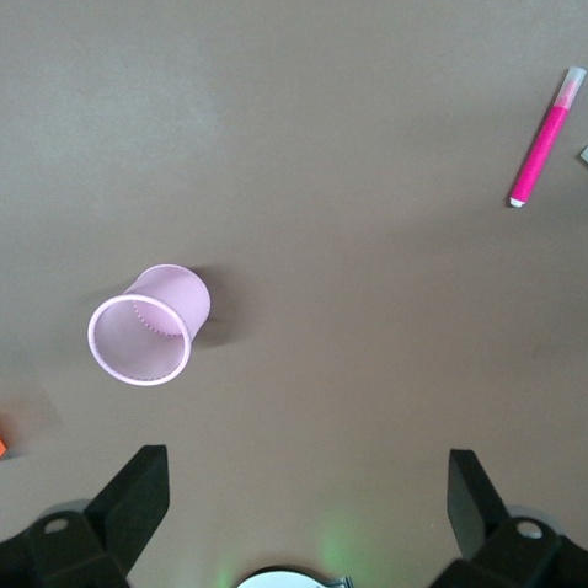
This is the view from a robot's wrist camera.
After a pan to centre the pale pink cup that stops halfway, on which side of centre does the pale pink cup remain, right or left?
left
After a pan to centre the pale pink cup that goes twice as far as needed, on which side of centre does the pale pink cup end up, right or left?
right
